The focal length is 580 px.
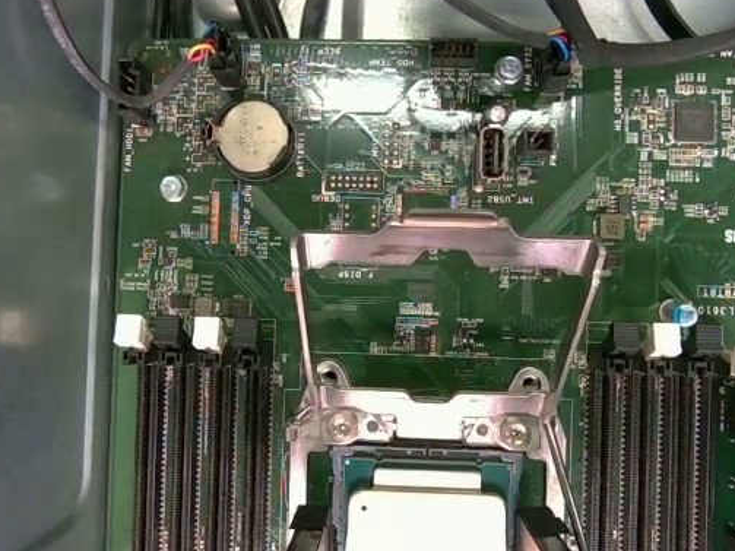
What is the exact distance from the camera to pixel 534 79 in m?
0.162

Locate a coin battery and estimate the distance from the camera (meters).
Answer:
(252, 141), 0.160 meters

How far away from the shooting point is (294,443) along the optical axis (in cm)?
15.9

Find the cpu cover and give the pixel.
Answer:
(446, 247)

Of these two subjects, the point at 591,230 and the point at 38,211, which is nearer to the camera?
the point at 38,211

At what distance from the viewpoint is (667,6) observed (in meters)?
0.161

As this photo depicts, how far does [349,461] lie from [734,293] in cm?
11.5

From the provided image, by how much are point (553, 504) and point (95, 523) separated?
0.416ft

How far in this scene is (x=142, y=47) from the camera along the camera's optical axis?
0.555 ft

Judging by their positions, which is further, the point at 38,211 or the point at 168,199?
the point at 168,199

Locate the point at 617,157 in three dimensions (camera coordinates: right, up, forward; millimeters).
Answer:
(70, 33, 160)

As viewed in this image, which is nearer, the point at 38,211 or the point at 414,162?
the point at 38,211

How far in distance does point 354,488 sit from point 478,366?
0.155 feet

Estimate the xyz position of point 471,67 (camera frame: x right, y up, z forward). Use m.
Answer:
(0.029, 0.058, 0.163)

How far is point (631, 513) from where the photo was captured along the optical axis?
0.503 ft

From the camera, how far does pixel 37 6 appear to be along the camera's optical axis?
5.23 inches

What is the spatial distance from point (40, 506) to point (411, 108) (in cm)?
13.9

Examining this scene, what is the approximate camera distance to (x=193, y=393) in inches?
6.27

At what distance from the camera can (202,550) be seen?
0.161 meters
